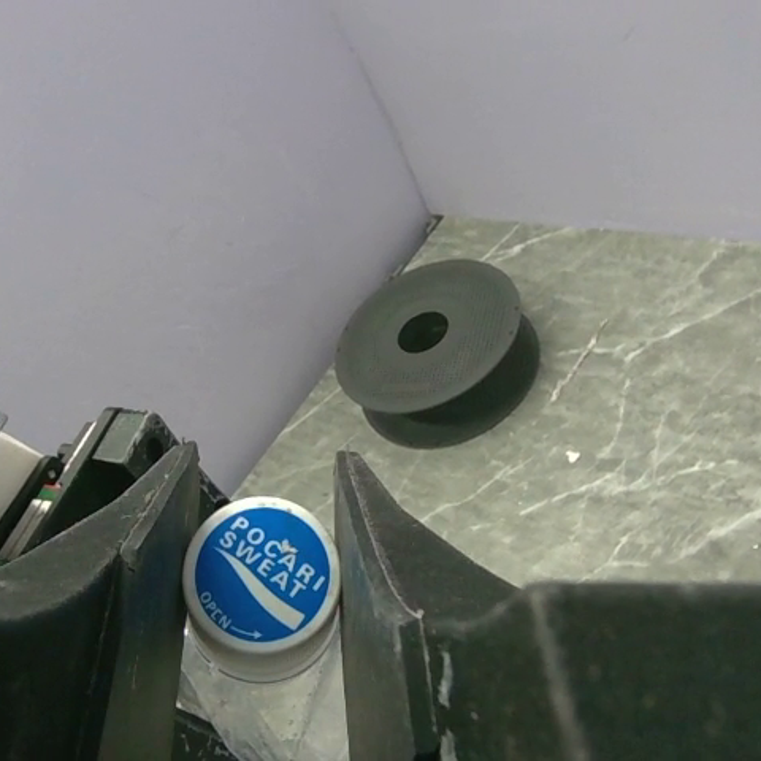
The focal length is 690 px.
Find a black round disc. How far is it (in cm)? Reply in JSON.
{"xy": [436, 349], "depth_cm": 67.3}
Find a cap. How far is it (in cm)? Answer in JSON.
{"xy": [259, 569], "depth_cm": 12.1}
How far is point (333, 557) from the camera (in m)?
0.12
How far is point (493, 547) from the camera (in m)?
0.59
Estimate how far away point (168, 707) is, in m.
0.11
